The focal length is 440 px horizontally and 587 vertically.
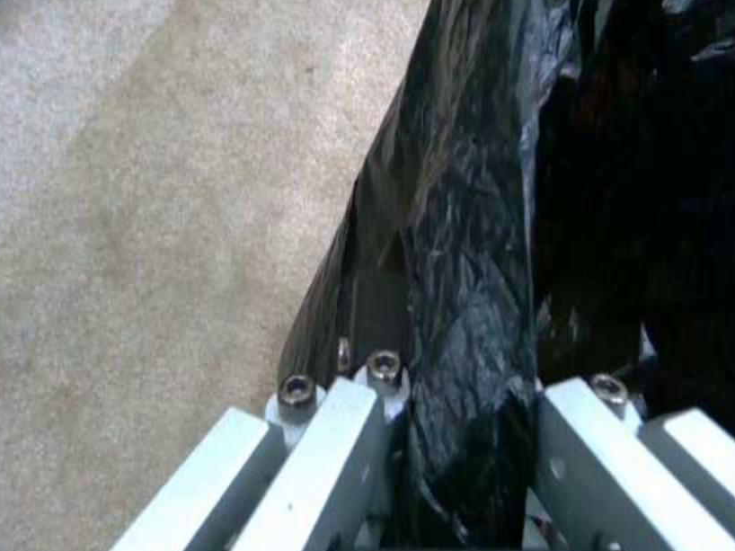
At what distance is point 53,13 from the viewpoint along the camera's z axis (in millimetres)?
463

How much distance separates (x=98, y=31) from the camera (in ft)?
1.561

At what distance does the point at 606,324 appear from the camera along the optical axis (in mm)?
220

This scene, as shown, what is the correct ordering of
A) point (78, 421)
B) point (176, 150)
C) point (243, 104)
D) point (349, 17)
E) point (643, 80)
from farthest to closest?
point (349, 17), point (243, 104), point (176, 150), point (78, 421), point (643, 80)

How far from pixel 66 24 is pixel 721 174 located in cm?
57.2

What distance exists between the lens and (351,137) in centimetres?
57.0

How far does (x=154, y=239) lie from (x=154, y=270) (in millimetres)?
25

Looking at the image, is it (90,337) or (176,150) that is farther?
(176,150)

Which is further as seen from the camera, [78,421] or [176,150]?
[176,150]

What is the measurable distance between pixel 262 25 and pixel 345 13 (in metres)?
0.141

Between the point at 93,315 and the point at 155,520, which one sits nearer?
the point at 155,520

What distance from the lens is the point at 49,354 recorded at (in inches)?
13.85

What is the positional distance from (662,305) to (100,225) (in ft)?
1.425

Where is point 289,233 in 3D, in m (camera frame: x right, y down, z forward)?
(-0.084, -0.035, 0.480)

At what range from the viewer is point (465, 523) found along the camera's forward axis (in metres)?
0.082

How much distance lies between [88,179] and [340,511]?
438 mm

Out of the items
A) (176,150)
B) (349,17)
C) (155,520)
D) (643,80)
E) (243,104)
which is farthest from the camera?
(349,17)

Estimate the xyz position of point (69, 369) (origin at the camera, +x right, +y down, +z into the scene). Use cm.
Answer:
(-23.6, 5.6, 35.4)

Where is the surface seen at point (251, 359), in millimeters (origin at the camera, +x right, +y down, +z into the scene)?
(-107, 58, 412)

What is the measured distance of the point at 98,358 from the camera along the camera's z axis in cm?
36.4

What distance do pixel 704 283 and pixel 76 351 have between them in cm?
42.5

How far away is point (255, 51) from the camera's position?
0.557 metres

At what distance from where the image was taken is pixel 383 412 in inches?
3.44
